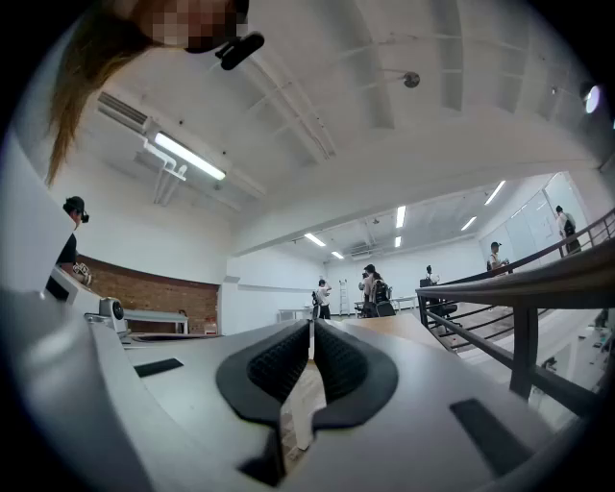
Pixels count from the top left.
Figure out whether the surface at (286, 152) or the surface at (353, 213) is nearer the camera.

surface at (353, 213)

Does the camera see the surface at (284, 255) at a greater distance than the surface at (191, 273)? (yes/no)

Yes

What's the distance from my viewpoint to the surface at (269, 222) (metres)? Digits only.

2.98

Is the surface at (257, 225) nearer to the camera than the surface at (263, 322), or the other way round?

surface at (257, 225)

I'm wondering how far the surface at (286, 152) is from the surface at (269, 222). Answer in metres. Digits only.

1.46

